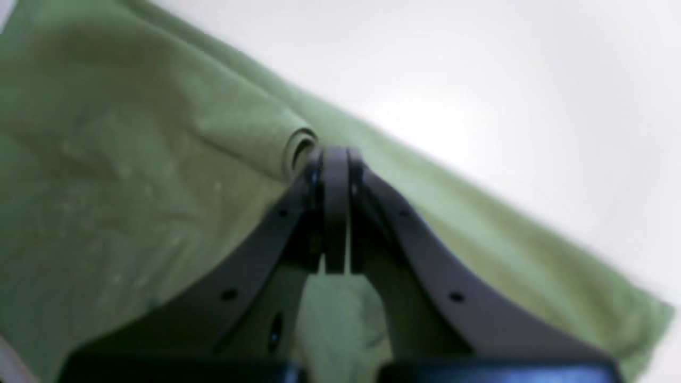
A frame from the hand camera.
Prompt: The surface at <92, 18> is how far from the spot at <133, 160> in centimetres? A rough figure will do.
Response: 9 centimetres

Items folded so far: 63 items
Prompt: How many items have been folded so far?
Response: So far, 63 items have been folded.

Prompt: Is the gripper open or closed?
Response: It looks closed.

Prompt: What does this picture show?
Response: A dark gripper reaches over a piece of crumpled fabric lying on a pale surface.

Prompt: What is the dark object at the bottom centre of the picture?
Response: It is a black robotic gripper.

